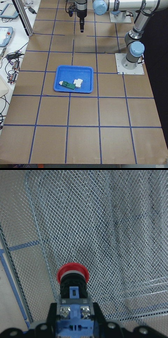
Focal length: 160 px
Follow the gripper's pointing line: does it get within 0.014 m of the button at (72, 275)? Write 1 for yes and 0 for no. 0
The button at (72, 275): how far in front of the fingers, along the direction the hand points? 0.028 m
